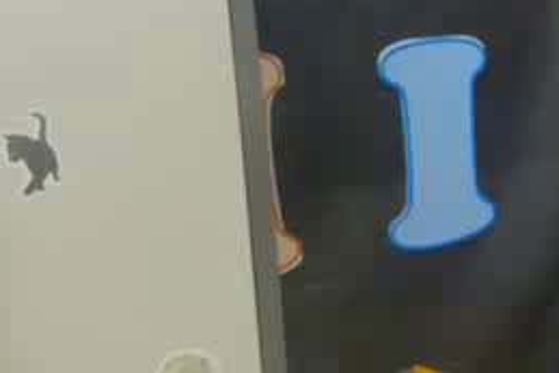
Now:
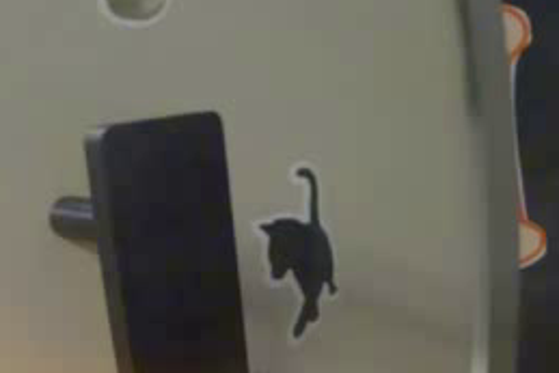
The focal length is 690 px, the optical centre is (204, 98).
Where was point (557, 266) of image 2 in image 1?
[311, 273]
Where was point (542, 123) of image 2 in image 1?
[289, 145]
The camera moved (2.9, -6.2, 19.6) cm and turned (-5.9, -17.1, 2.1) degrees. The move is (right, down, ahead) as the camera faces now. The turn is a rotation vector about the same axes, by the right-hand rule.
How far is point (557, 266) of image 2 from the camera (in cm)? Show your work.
Match in image 1: (311, 273)
Lens distortion: too large to triangulate
Estimated depth ≈ 69.9 cm
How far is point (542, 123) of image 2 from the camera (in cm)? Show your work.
Match in image 1: (289, 145)
Lens distortion: too large to triangulate
Estimated depth ≈ 68.4 cm
